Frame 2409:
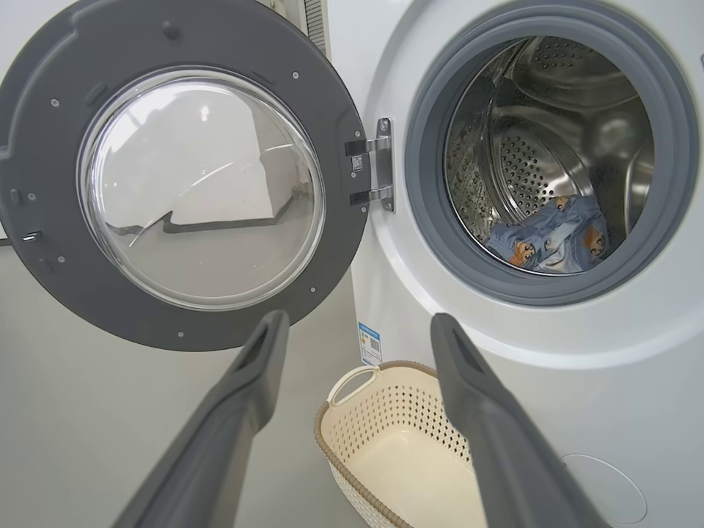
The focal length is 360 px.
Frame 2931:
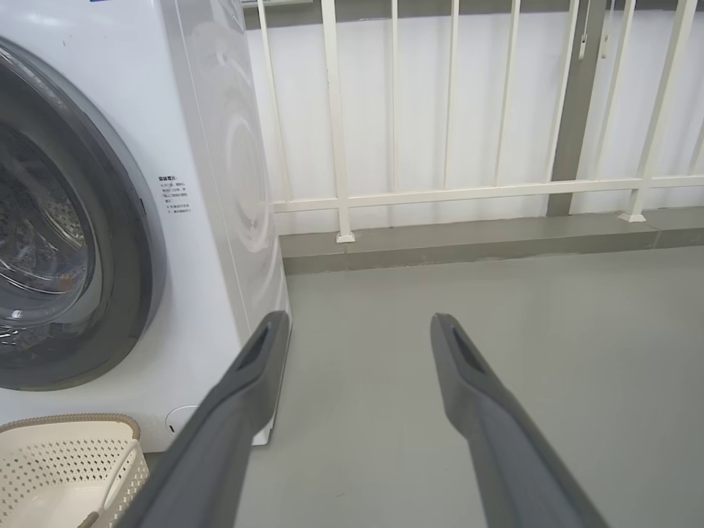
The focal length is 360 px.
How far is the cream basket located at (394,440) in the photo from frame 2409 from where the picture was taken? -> 62.8cm
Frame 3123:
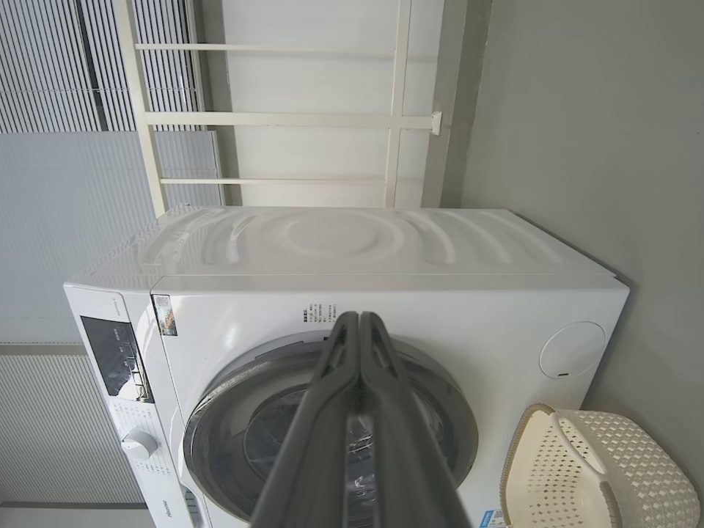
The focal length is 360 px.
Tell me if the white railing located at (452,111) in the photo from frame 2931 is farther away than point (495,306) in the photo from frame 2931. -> Yes
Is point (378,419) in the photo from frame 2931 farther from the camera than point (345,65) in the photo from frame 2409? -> Yes
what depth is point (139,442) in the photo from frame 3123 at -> 55.5cm
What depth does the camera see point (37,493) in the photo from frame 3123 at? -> 201.1cm
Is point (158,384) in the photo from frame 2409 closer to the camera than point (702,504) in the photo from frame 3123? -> No
